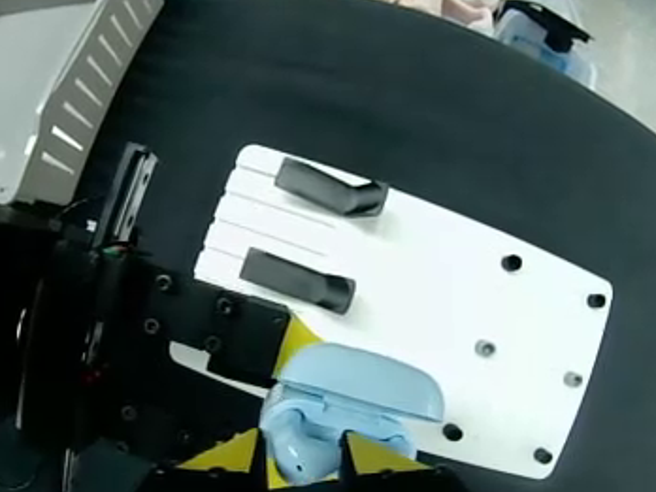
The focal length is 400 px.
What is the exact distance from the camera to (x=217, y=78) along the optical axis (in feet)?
0.952

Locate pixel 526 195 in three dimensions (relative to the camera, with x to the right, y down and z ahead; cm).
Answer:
(14.9, -4.1, 27.2)

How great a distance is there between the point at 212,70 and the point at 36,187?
0.163m

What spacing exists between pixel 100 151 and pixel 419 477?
320mm

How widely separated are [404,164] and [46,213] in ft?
0.958

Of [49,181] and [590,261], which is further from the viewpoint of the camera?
[590,261]

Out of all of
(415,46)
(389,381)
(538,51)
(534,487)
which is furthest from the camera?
(538,51)

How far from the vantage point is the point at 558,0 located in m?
1.131

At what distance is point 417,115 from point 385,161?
1.81 inches

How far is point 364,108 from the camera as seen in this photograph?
283 millimetres

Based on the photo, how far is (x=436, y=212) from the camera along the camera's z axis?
0.860ft

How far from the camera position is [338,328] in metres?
0.251

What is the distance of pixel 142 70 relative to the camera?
29.4 centimetres

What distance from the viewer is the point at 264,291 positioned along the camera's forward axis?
255mm

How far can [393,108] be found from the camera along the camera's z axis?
0.928 ft

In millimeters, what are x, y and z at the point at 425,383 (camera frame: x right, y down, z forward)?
(27, 37, 102)

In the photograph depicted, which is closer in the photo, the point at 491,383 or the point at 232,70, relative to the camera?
the point at 491,383

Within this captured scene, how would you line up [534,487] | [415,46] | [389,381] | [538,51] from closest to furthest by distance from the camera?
[389,381] < [534,487] < [415,46] < [538,51]

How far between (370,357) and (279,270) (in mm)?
137

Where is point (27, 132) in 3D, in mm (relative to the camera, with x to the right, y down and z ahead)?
(-283, -117, 290)

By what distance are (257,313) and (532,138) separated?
270mm

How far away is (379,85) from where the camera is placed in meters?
0.286

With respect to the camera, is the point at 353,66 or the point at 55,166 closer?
the point at 55,166
